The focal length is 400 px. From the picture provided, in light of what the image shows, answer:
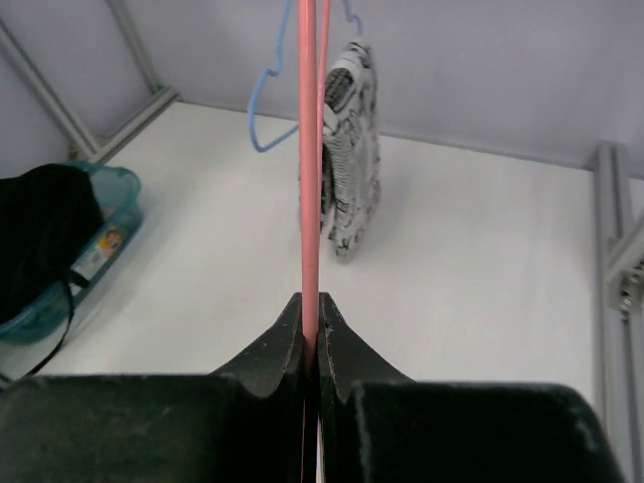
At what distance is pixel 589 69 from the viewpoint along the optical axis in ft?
2.054

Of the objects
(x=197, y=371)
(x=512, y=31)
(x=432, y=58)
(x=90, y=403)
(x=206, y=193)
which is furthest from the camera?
(x=206, y=193)

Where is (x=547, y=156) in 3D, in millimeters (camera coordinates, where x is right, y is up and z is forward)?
(441, 173, 762)

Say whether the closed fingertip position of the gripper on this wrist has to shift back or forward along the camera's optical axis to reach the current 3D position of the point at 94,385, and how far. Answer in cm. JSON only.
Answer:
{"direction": "back", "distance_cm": 11.5}

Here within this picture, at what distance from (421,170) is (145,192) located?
0.562 metres

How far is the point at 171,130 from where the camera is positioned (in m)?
0.954

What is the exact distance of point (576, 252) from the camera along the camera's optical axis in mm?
603

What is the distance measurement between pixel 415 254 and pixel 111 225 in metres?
0.504

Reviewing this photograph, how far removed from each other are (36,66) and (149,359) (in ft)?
1.974

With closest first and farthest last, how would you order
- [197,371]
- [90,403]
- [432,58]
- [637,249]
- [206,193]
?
1. [90,403]
2. [637,249]
3. [197,371]
4. [432,58]
5. [206,193]

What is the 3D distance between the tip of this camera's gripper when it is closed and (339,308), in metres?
0.447

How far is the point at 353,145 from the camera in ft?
1.559

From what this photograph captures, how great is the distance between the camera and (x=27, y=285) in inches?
21.42

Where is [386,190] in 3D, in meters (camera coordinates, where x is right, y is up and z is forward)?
(0.121, 0.101, 0.735)

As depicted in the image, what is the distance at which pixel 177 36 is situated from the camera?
2.980 ft

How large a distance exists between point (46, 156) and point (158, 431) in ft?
3.340

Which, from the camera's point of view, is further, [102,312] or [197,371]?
[102,312]

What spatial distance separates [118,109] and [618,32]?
3.387ft

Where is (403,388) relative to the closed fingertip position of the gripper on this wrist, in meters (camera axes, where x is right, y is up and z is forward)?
(0.011, 0.008, -0.116)

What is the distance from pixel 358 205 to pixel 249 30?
0.520m

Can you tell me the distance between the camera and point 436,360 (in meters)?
0.523

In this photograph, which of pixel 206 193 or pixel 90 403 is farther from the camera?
pixel 206 193

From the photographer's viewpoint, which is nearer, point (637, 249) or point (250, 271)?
point (637, 249)

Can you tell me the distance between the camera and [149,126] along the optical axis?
3.205 ft

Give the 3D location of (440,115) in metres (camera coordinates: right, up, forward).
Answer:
(0.239, 0.261, 0.791)

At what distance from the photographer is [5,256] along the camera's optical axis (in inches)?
22.86

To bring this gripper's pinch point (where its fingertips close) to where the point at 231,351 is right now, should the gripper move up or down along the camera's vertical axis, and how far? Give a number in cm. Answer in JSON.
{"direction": "down", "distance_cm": 13.3}
